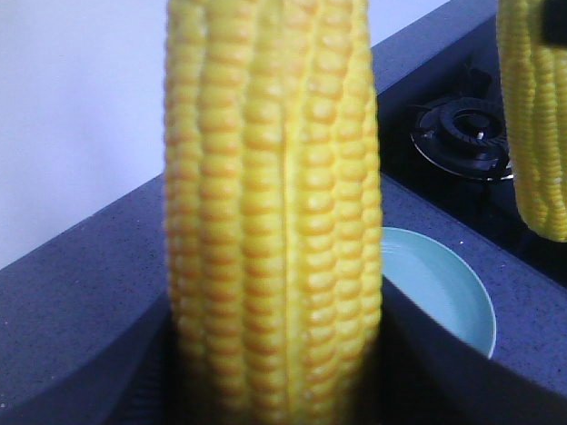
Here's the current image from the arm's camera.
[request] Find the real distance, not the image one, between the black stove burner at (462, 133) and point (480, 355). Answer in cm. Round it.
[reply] about 56 centimeters
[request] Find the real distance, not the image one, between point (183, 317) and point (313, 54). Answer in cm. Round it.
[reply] about 6 centimeters
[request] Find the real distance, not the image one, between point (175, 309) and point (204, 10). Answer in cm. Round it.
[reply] about 6 centimeters
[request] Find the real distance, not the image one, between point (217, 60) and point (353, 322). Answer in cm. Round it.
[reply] about 6 centimeters
